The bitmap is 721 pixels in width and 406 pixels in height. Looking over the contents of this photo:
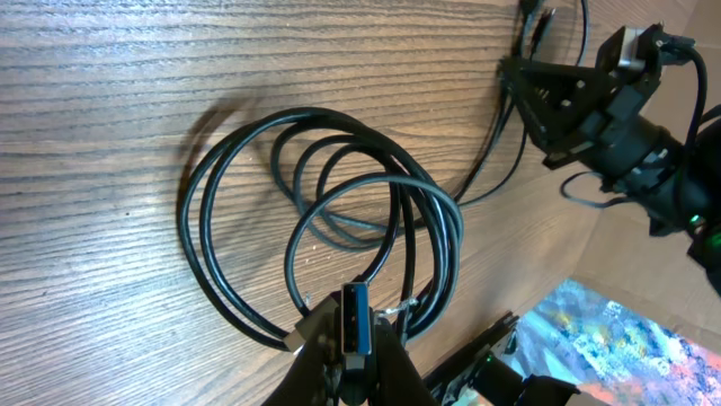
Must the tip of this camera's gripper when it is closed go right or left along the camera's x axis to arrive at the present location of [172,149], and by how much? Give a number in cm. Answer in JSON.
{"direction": "left", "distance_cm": 8.7}

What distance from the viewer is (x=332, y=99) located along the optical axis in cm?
21.9

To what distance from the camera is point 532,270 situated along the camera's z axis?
0.685m

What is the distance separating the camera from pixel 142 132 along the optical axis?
15.8 centimetres

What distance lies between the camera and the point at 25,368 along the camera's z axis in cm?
16.3

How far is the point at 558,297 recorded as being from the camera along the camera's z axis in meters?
1.095

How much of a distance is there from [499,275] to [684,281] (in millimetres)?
640

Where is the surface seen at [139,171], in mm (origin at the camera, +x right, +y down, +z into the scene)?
(-100, -14, 163)

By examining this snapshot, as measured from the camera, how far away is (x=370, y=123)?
248 mm

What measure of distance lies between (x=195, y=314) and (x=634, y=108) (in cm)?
33.7

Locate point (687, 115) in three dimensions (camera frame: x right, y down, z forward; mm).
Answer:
(684, -185, 760)

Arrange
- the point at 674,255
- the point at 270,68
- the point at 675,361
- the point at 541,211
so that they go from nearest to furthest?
the point at 270,68
the point at 541,211
the point at 674,255
the point at 675,361

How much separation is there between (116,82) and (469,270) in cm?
42.6

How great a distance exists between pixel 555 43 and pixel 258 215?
363mm

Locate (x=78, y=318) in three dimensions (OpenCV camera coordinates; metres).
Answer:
(-0.133, 0.054, 0.170)

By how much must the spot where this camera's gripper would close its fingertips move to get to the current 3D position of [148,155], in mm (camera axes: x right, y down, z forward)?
(-95, -55, 68)

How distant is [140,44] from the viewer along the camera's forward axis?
5.69 inches

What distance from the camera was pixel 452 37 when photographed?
0.270 meters

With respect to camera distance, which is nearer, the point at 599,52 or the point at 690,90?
the point at 599,52

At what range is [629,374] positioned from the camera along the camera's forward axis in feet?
3.254

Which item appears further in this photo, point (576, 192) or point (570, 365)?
point (570, 365)

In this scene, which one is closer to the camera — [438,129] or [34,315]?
[34,315]

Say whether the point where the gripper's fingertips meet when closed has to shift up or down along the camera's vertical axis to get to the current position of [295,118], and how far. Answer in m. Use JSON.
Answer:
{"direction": "up", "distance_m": 0.076}

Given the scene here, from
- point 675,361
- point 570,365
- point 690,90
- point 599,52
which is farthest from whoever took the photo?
point 570,365

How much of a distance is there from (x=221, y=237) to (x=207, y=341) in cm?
7.3

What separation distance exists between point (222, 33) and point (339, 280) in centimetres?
19.6

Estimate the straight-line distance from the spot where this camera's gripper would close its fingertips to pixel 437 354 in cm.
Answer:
47.7
